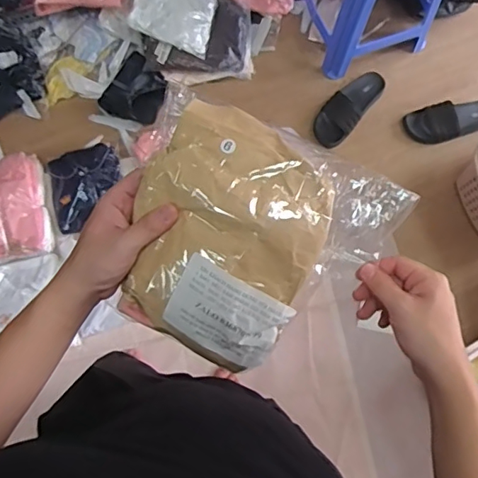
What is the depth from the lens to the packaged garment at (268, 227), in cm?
41.7
